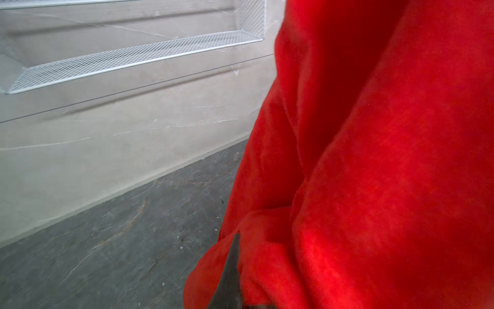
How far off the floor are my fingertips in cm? 25.3 cm
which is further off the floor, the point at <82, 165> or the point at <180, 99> the point at <180, 99>
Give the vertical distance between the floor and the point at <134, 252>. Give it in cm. 0.0 cm
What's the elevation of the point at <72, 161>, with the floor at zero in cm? 10.8 cm
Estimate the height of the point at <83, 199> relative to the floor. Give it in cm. 0.0 cm
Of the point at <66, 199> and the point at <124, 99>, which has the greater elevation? the point at <124, 99>
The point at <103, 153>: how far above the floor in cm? 10.2 cm
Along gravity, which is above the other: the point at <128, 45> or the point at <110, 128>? the point at <128, 45>
